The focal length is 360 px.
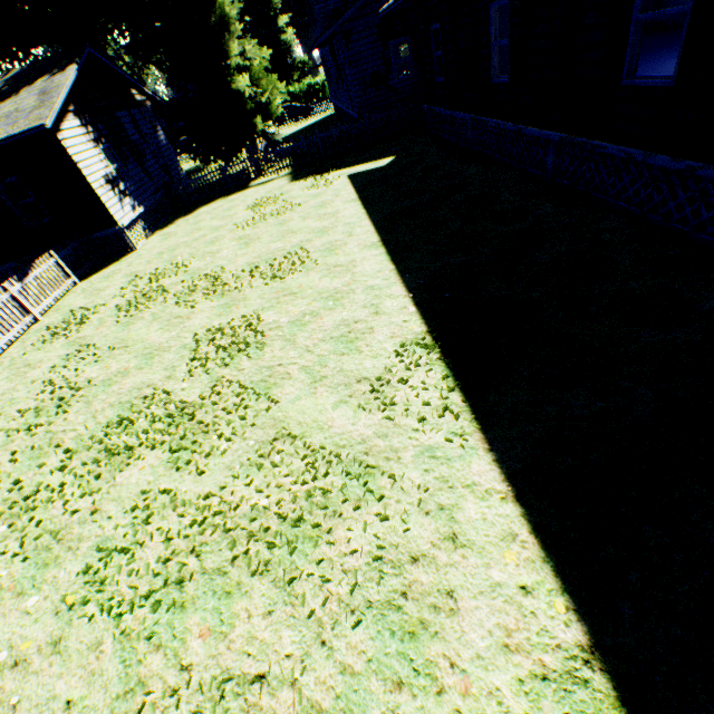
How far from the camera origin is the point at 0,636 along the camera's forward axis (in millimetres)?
3721

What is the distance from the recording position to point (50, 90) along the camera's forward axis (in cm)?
1212

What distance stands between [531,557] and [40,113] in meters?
16.8

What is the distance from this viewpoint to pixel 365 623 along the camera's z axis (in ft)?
9.70

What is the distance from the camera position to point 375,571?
322 centimetres

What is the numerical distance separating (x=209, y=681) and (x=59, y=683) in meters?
1.53

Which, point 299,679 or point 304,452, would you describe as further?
point 304,452

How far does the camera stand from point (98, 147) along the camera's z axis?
14.0m

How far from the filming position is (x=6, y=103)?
12.5 meters

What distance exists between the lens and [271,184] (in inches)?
678

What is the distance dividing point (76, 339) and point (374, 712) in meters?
10.4

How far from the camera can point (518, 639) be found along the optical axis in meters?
2.62

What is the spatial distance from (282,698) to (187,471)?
9.34ft

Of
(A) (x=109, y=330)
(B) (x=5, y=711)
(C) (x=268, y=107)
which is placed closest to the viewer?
(B) (x=5, y=711)

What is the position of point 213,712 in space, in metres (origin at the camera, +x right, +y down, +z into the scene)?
(-1.11, 2.75, 2.76)

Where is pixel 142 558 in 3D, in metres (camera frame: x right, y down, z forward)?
(-2.38, 2.23, 3.96)

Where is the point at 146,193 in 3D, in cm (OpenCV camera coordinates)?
(-977, -759, 1658)

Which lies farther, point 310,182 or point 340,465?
point 310,182

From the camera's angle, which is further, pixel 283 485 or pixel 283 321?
pixel 283 321

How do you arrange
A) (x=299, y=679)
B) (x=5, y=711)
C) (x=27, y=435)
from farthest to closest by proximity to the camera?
(x=27, y=435) → (x=5, y=711) → (x=299, y=679)

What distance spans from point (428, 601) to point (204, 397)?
4406 millimetres

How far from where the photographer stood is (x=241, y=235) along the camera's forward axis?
12.2m

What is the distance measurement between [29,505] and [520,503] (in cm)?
644
